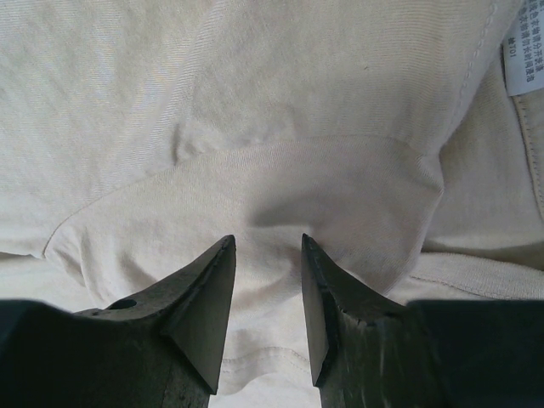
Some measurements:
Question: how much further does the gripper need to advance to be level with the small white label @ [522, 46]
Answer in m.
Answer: 0.024m

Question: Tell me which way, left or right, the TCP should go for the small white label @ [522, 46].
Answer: right

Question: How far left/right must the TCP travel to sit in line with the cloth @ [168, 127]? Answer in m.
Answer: left: 0.043m

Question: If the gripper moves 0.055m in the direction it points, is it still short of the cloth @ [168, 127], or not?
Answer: nope

